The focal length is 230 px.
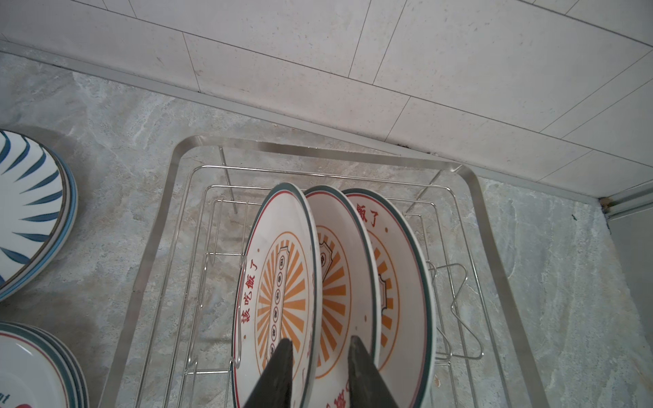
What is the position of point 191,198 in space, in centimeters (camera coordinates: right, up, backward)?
(-16.4, 2.7, -30.7)

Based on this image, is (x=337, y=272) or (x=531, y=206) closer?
(x=337, y=272)

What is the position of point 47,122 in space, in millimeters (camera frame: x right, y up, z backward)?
(-363, 127, -312)

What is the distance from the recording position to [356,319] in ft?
0.446

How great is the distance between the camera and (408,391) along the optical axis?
0.124 m

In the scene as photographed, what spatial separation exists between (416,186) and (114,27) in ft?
1.622

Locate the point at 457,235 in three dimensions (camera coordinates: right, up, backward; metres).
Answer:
(0.221, -0.022, -0.352)

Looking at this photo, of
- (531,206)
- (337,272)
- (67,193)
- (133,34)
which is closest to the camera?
(337,272)

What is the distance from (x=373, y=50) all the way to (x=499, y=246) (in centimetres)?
32.9

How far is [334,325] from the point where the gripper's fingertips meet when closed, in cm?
6.4

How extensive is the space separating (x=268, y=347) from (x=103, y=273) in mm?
217

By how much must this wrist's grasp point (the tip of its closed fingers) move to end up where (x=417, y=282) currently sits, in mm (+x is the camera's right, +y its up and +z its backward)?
(59, 17, -35)

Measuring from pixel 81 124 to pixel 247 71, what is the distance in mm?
240

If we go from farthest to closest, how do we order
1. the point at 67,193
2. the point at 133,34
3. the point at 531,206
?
the point at 531,206, the point at 133,34, the point at 67,193

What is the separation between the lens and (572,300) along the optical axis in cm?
34.3

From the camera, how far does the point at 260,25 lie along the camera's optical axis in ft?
0.964

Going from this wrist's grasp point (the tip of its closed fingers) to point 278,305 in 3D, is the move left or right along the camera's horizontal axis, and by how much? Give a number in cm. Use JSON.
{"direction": "left", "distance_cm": 2.8}

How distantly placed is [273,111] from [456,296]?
0.381 m

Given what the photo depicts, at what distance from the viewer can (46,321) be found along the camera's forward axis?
0.772 ft

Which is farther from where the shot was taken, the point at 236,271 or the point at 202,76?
the point at 202,76

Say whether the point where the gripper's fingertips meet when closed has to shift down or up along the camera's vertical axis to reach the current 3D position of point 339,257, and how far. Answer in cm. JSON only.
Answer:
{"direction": "up", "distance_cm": 2.6}

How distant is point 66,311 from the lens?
241mm

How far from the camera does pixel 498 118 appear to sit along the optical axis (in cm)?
34.9

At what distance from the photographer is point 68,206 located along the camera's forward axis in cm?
25.4

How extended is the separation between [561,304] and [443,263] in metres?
0.187

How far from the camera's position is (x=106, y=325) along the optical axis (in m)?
0.243

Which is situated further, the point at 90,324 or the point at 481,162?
the point at 481,162
